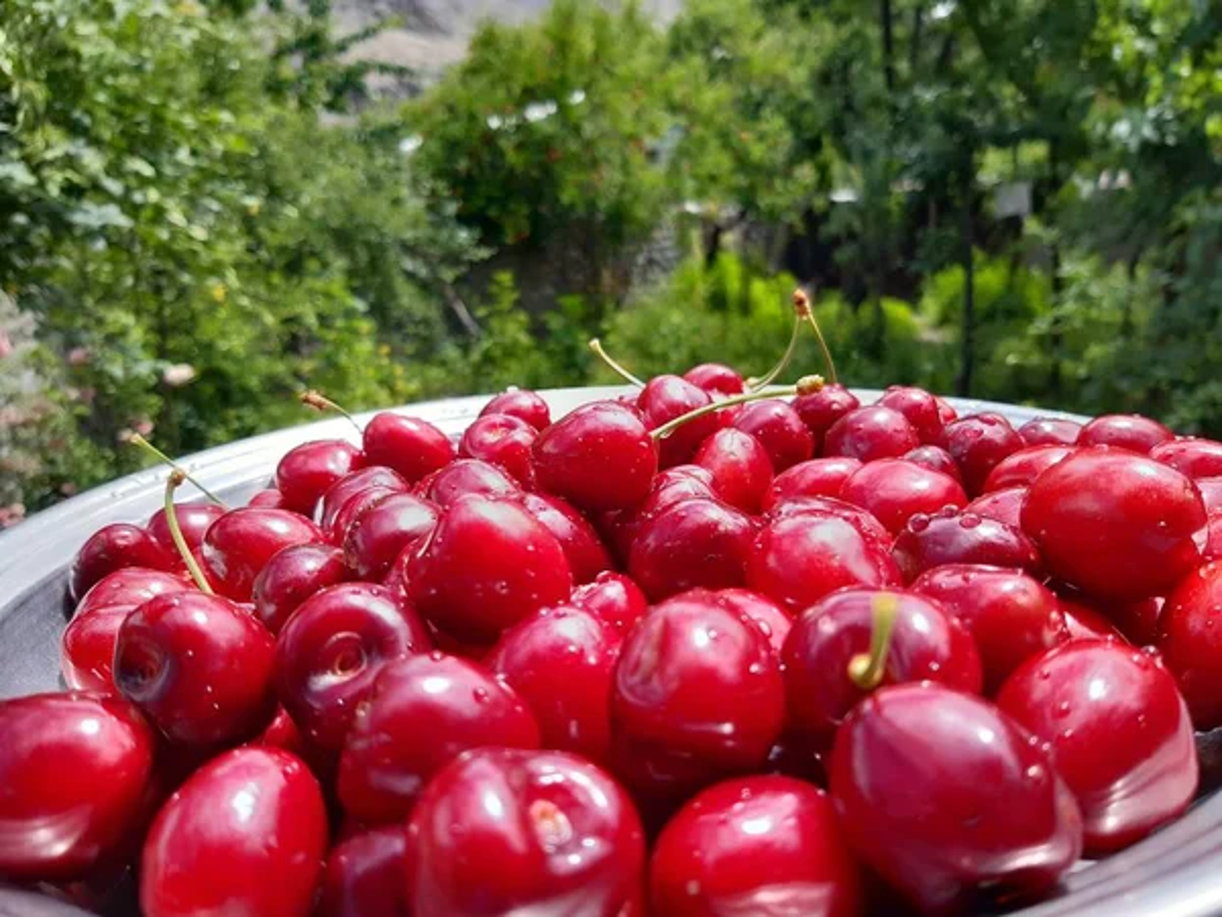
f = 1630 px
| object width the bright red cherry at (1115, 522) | 2.4 cm |
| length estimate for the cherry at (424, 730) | 2.2 cm |
